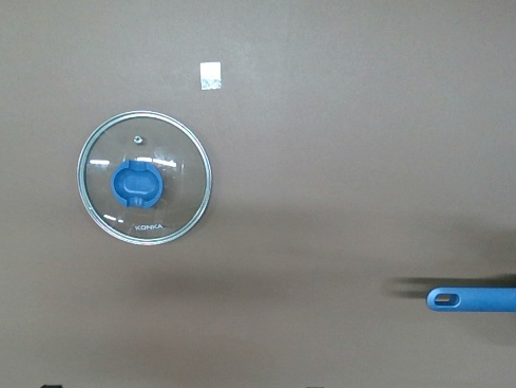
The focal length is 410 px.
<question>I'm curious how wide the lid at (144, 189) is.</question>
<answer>17.0 cm</answer>
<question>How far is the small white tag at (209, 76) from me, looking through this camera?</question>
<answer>49.9 cm</answer>
